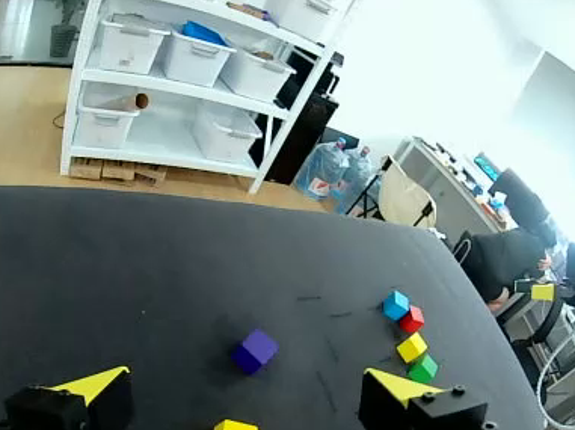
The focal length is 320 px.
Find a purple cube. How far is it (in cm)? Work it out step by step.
Location: (258, 347)
Opposite edges: (239, 366), (269, 336)
Apparent size = √((269 - 239)² + (366 - 336)²) = 42 px
Actual size ≈ 4.2 cm
Depth = focal length × actual size / apparent size = 320 × 4.2 / 42 = 32.0 cm
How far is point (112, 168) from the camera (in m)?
1.487
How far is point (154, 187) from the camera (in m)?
1.593
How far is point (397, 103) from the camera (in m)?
2.436
